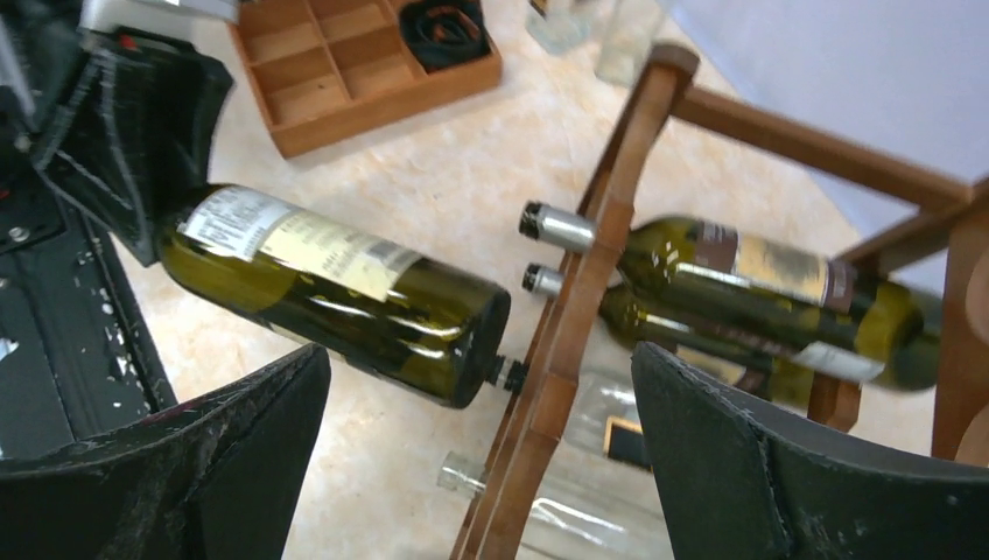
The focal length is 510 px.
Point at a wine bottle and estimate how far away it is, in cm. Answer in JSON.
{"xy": [780, 300], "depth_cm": 33.5}
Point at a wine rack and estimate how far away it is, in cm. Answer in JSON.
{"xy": [949, 224], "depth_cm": 30.9}
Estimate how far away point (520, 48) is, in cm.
61.8
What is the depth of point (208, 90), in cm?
31.5
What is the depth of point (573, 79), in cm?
60.8
